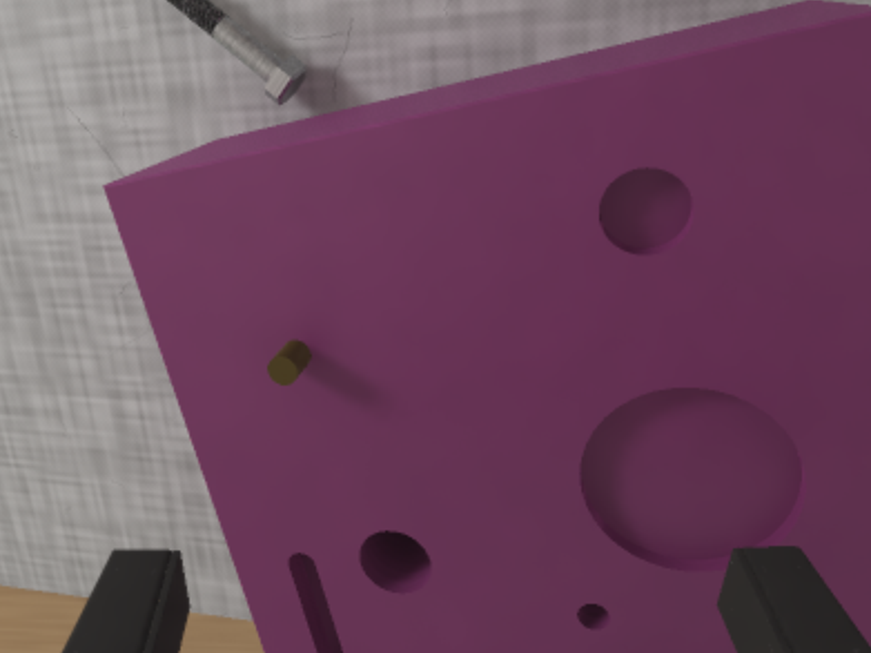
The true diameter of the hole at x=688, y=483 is 3.5 cm.
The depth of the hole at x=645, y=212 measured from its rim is 0.4 cm.
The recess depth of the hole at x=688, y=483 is 0.3 cm.
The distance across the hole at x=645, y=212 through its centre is 1.4 cm.
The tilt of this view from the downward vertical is 26°.
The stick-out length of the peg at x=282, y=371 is 0.7 cm.
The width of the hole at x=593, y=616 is 0.6 cm.
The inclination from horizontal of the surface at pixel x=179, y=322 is 0°.
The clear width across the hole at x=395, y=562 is 1.4 cm.
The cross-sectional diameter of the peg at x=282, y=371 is 0.5 cm.
